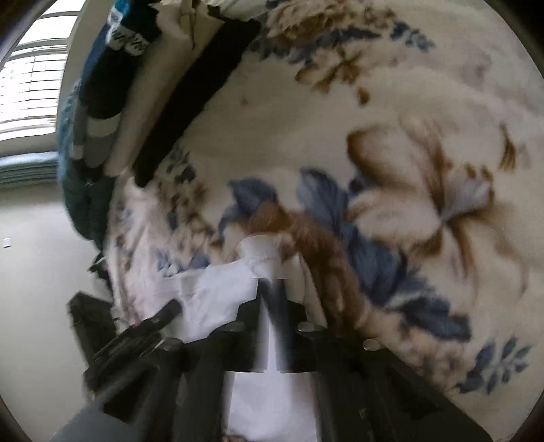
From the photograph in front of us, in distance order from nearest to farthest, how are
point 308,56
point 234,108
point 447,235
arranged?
1. point 447,235
2. point 308,56
3. point 234,108

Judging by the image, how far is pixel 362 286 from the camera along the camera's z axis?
0.438 feet

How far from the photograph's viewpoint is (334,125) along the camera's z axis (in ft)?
0.442

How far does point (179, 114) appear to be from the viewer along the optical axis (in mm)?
227

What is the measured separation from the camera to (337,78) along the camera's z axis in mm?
125

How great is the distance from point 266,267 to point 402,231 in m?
0.098

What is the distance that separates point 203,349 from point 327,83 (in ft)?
0.615

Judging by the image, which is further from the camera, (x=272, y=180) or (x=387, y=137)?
(x=272, y=180)

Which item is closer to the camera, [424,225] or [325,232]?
[424,225]

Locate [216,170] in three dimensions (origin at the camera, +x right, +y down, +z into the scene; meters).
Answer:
(-0.062, -0.064, 0.212)

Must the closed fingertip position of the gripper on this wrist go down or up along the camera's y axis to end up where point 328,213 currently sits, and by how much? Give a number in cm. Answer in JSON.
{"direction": "up", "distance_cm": 4.9}

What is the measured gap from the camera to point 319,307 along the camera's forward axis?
146 mm

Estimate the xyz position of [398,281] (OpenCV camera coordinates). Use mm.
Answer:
(84, 35, 118)

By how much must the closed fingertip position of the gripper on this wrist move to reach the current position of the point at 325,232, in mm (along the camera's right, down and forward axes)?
(37, -34, 19)

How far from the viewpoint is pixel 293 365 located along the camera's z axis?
71 millimetres

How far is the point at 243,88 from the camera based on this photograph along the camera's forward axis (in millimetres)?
175

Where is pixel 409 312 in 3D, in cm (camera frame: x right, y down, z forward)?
(9.4, 5.7, 11.1)

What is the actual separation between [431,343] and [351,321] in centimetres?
6.8

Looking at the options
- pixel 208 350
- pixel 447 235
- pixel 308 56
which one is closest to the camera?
pixel 208 350

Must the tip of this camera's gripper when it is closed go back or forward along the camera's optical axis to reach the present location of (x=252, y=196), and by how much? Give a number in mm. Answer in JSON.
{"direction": "forward", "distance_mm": 57}

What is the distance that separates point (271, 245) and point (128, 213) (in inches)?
17.58

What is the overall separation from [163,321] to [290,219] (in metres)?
0.219

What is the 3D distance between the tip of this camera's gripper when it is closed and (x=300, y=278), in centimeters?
2.5

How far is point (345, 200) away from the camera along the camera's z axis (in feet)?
0.453

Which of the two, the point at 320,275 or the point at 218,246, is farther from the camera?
the point at 218,246

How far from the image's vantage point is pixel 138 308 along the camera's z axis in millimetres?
435

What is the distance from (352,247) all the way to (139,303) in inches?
20.68
